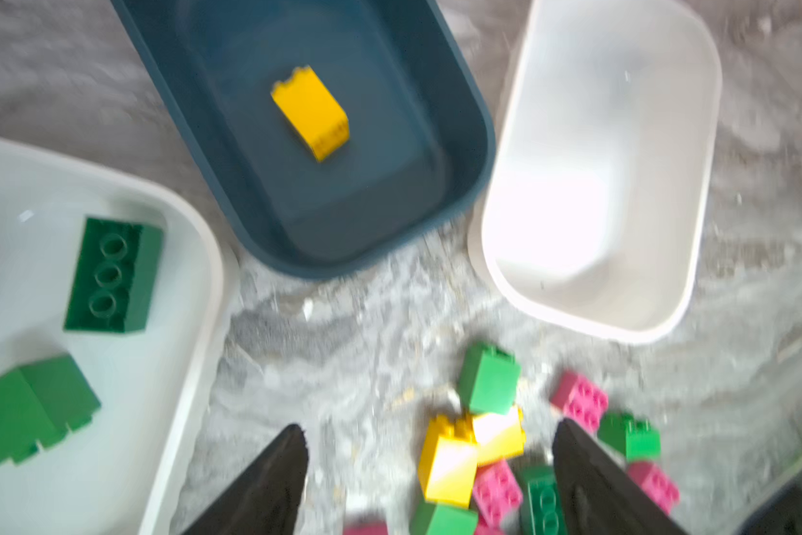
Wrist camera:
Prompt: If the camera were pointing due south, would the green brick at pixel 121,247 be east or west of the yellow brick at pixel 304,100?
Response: east

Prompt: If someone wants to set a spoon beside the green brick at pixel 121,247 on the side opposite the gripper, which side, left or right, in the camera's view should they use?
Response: left

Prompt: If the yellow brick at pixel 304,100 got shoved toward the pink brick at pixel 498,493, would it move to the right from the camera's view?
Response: yes

